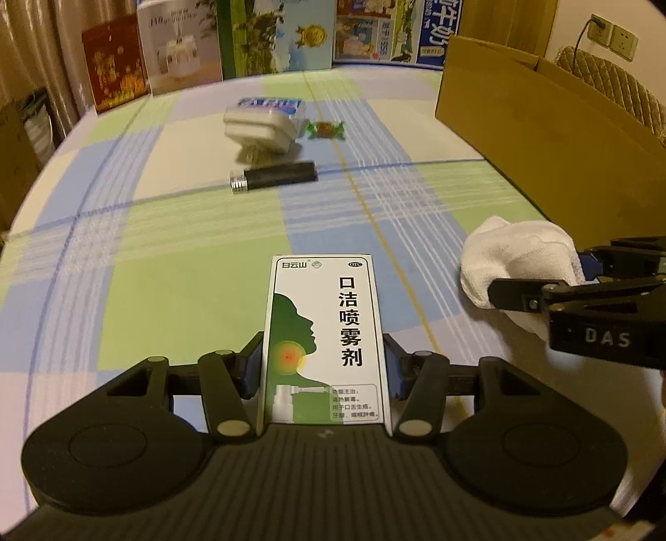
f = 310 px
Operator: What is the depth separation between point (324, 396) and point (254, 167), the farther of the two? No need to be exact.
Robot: My estimate is 175 millimeters.
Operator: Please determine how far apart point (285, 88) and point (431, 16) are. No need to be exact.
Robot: Looks like 357 millimeters.
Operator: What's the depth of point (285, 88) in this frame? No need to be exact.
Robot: That's 429 millimeters.
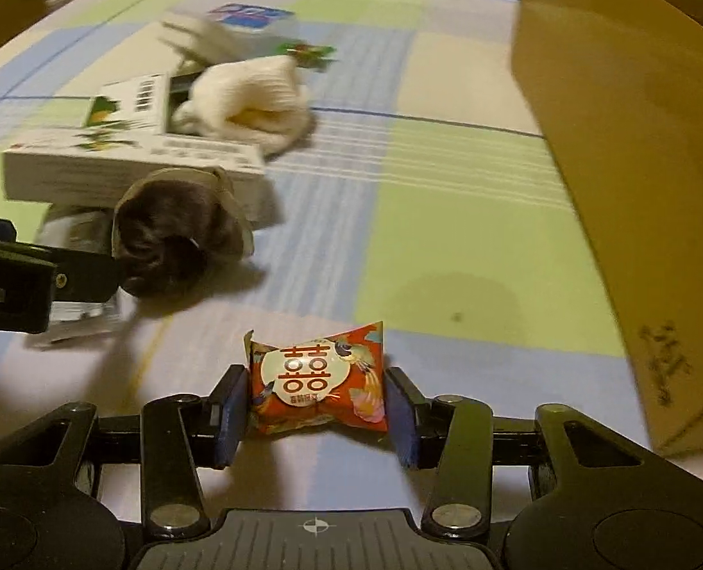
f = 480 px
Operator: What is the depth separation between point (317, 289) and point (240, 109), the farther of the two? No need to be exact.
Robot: My estimate is 39 millimeters.
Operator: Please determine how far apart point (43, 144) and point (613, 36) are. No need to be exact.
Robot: Looks like 267 millimeters.
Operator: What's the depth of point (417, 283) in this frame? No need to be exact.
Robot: That's 209 millimeters.
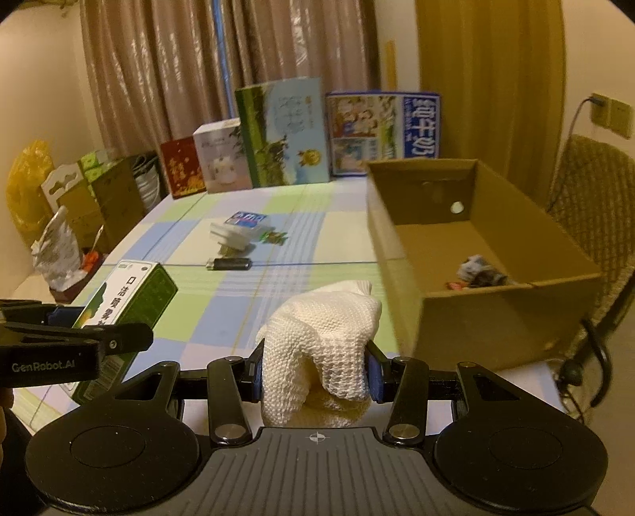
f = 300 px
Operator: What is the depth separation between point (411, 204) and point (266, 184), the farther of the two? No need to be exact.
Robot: My estimate is 232 millimeters.
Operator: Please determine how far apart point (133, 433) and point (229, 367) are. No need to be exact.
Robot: Looks like 43 millimeters.
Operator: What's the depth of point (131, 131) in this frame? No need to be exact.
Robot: That's 1506 millimeters.
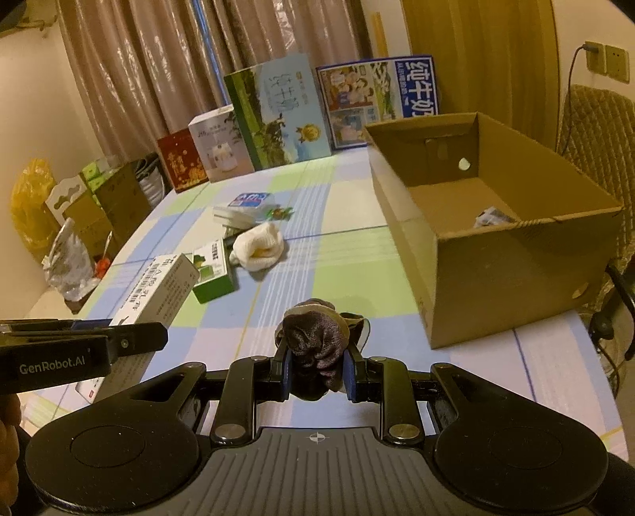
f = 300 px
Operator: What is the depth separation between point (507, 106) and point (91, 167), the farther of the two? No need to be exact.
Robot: My estimate is 522 millimeters.
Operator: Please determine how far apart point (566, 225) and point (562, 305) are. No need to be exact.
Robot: Looks like 111 millimeters.
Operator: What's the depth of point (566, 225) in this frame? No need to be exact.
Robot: That's 168 millimeters.
